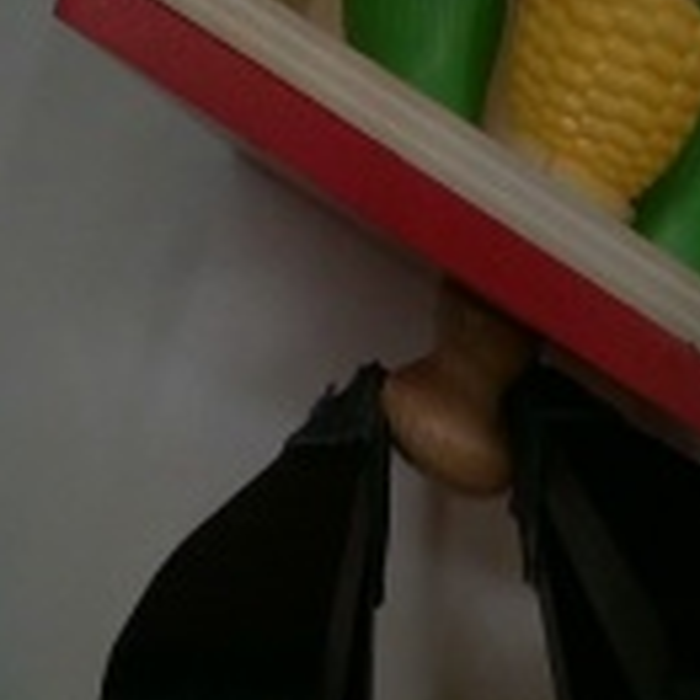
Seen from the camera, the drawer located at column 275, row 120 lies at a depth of 9 centimeters.
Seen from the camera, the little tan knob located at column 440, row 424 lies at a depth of 12 centimeters.
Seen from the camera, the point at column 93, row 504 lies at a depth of 17 centimeters.
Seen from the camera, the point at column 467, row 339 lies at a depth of 12 centimeters.
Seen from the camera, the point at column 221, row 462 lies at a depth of 16 centimeters.
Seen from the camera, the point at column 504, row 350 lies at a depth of 12 centimeters.
